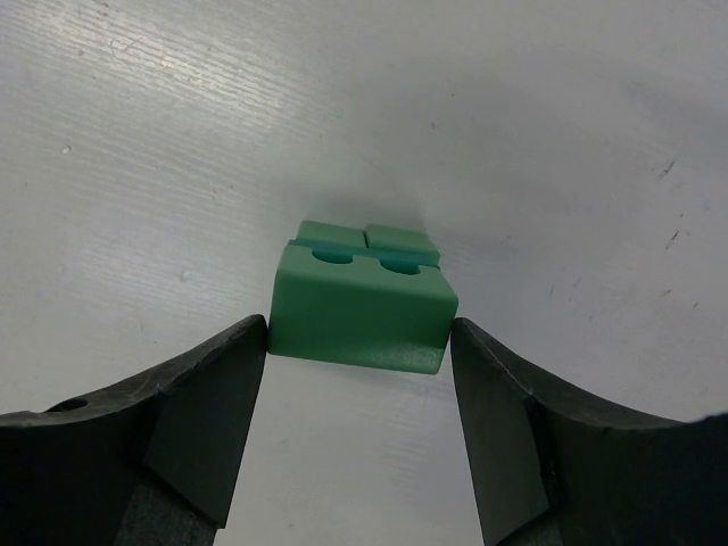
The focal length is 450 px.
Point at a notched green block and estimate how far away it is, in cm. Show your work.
Pixel: (355, 312)
Edge pixels: (274, 298), (450, 322)
Span in pixels = sqrt((450 - 274)^2 + (322 - 298)^2) = 178 px
Real span ≈ 5.7 cm
Distance from the camera = focal length * real span / span in pixels = 450 * 5.7 / 178 = 14.4 cm
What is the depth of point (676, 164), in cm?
21.2
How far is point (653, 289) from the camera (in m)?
0.234
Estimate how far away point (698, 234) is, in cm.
22.6
